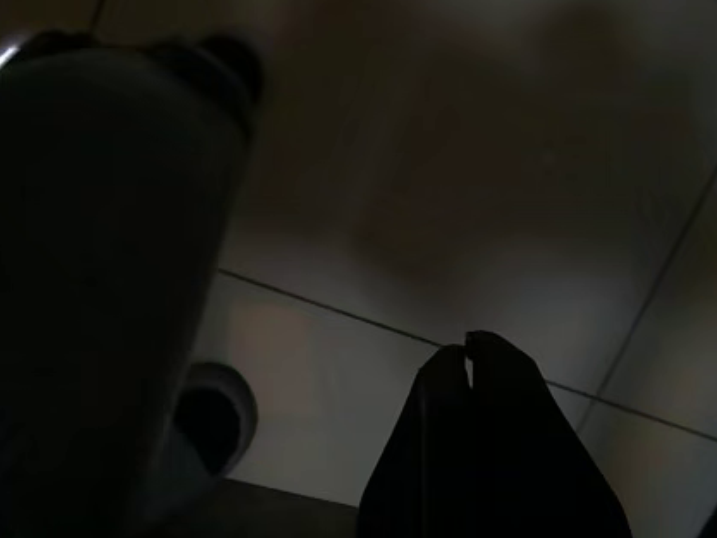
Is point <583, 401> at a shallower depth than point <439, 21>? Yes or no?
No
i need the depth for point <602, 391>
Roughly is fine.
Roughly 70 cm
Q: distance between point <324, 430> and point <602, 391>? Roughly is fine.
Roughly 28 cm
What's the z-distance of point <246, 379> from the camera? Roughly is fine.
Roughly 63 cm
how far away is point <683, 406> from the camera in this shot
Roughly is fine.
Roughly 72 cm
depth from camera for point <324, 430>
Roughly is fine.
Roughly 66 cm
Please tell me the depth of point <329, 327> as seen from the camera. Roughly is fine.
Roughly 63 cm
